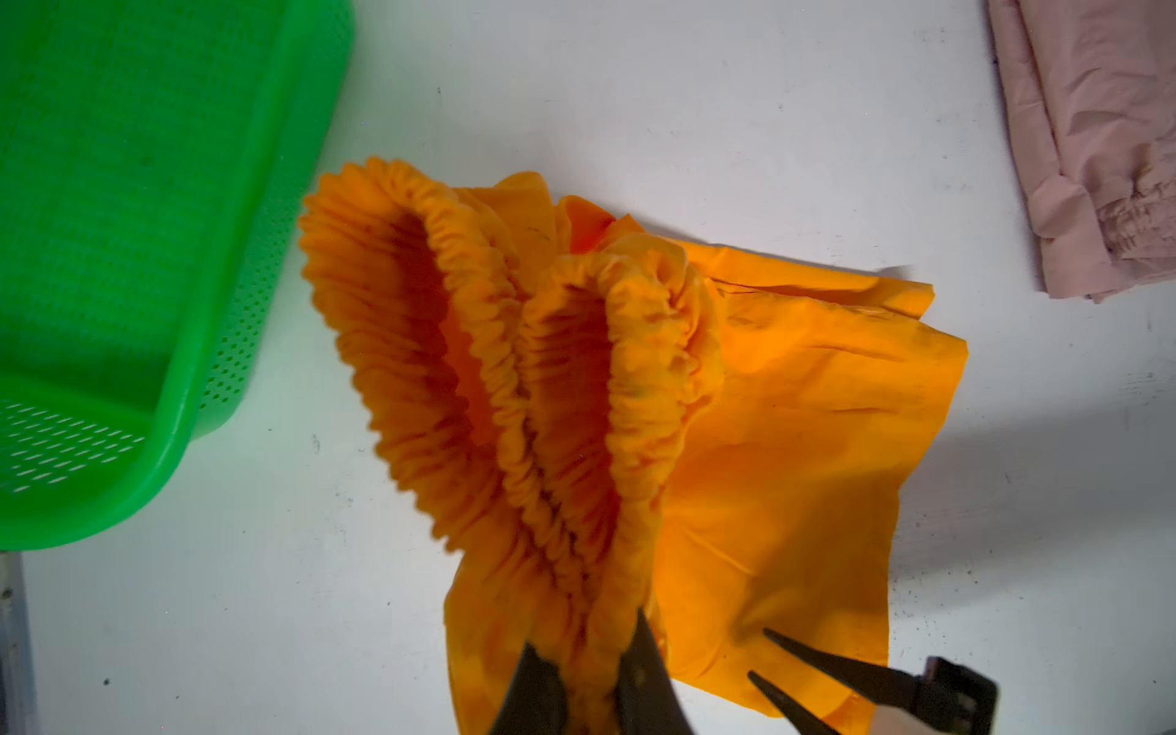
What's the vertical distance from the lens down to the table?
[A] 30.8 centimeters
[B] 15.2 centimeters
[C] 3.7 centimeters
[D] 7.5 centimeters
A

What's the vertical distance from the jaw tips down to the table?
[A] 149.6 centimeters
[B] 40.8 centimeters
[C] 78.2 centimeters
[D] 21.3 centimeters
D

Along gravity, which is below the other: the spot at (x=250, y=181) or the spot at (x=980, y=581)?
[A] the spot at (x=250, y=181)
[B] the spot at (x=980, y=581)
B

